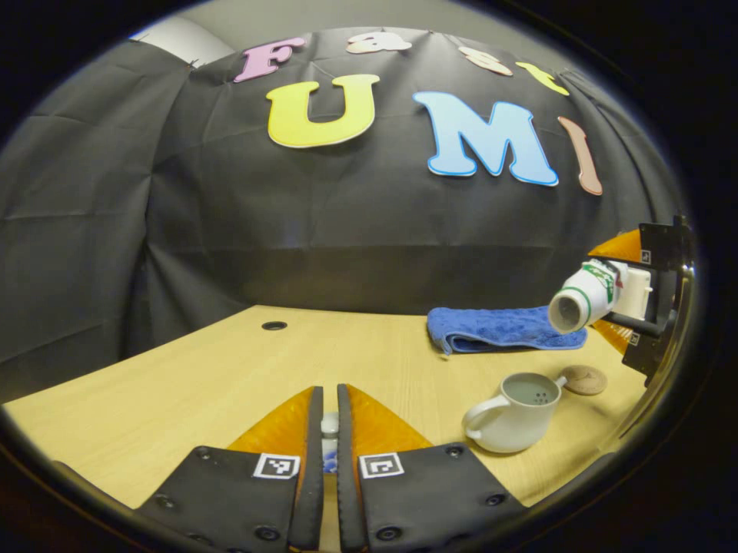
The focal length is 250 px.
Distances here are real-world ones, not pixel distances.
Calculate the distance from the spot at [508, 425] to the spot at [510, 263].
~52.9 cm

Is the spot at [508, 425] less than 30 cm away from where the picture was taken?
yes

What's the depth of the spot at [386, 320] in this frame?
~61.1 cm

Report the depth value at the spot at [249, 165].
~58.4 cm

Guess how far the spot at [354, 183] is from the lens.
~59.2 cm

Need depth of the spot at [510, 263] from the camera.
~57.5 cm

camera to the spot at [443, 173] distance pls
~56.2 cm

